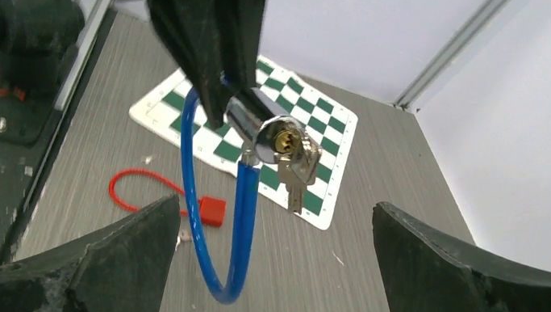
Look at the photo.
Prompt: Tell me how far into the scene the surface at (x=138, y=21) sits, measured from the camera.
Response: 25.3 in

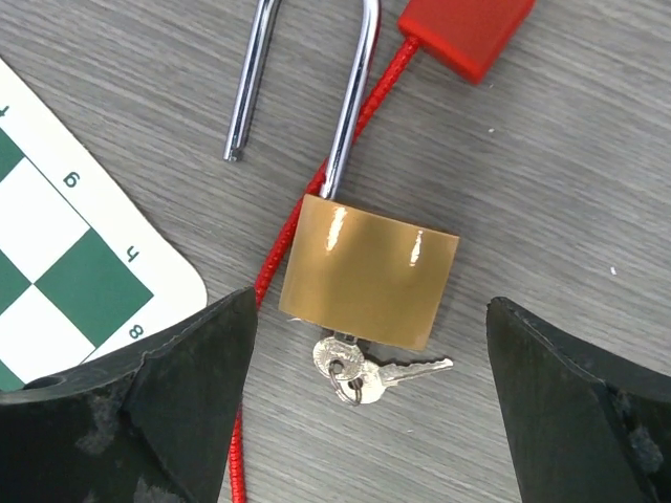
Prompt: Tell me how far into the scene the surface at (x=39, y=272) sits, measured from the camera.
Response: 7.8 in

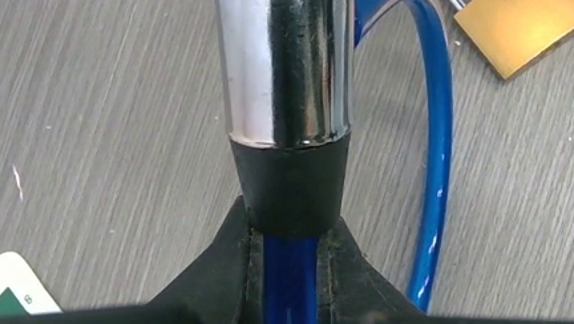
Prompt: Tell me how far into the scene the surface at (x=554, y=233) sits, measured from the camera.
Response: 11.3 in

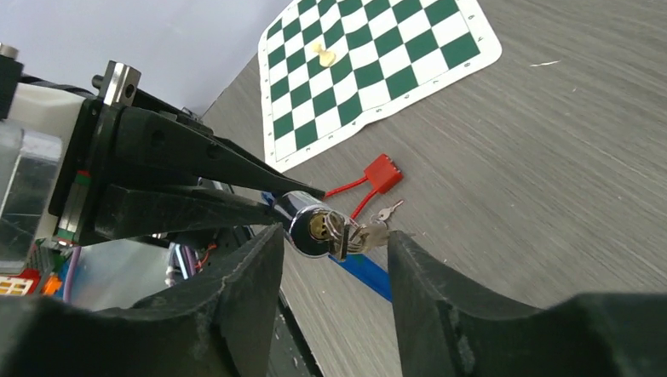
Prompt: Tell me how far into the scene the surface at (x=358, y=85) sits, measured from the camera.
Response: 19.1 in

